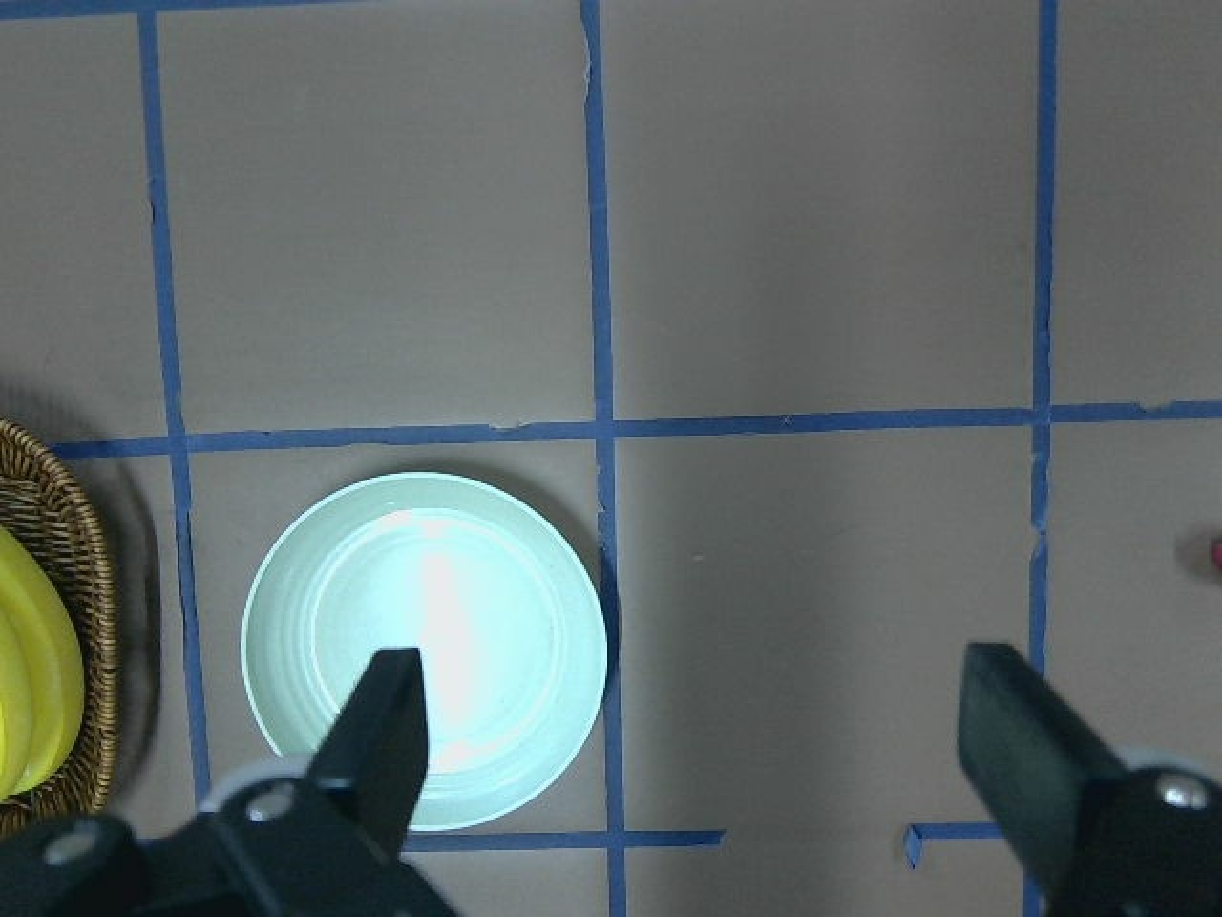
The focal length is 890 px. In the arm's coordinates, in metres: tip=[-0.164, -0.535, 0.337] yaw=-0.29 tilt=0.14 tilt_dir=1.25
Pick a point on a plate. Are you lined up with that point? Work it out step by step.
Plate: pixel (430, 562)
Going straight down, the gripper lands at: (659, 486)
Gap right in the picture ≈ -0.126 m
Gap up in the picture ≈ -0.040 m
Picture right, in the arm's axes = (cos(yaw), sin(yaw)) = (cos(-0.29), sin(-0.29)) = (0.958, -0.286)
Picture up, in the arm's axes = (-sin(yaw), cos(yaw)) = (0.286, 0.958)
Move = gap right × picture right + gap up × picture up = -0.126 × (0.958, -0.286) + (-0.040) × (0.286, 0.958) = (-0.132, -0.002) m
New position = tip + move = (-0.164, -0.535) + (-0.132, -0.002) = (-0.296, -0.537) m
Length of the move = √((-0.132)² + (-0.002)²) = 0.132 m
Lined up (within 0.02 m)? 0.132 ≥ 0.02, so no
